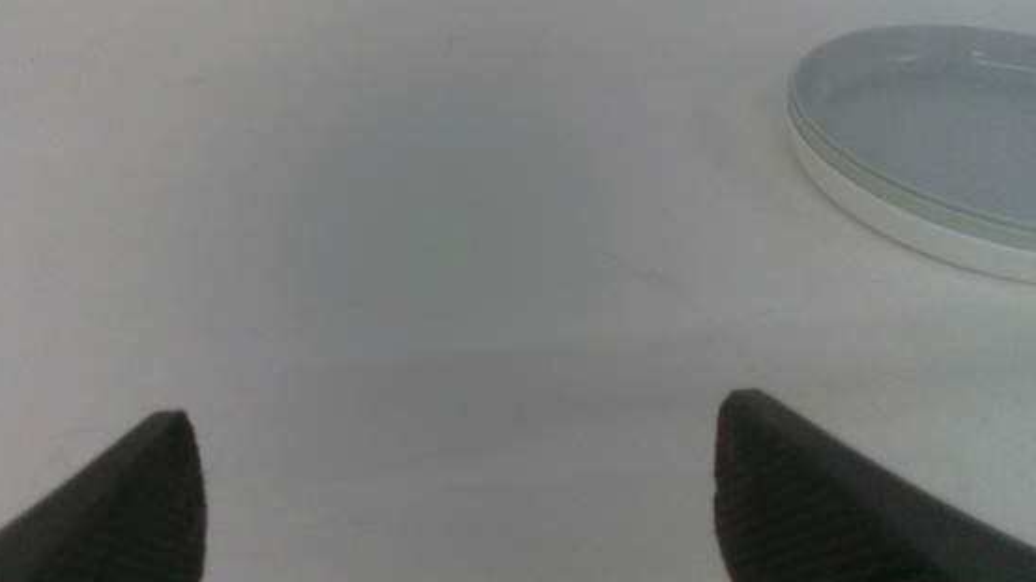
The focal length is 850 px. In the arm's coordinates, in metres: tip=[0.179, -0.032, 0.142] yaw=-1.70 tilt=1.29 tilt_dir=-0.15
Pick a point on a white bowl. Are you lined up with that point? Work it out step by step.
White bowl: at (943, 246)
Where the gripper would land if it went straight down: below the image
Gap right in the image: about 0.206 m
Gap up in the image: about 0.198 m
Image right, in the arm's axes = (cos(yaw), sin(yaw)) = (cos(-1.70), sin(-1.70)) = (-0.129, -0.992)
Image up, in the arm's axes = (-sin(yaw), cos(yaw)) = (0.992, -0.129)
Move = gap right * image right + gap up * image up = 0.206 * (-0.129, -0.992) + 0.198 * (0.992, -0.129) = (0.170, -0.230) m
New position = tip + move = (0.179, -0.032) + (0.170, -0.230) = (0.349, -0.262) m
Length of the move = sqrt(0.170^2 + (-0.230)^2) = 0.286 m
Lined up (within 0.02 m)? 0.286 >= 0.02, so no
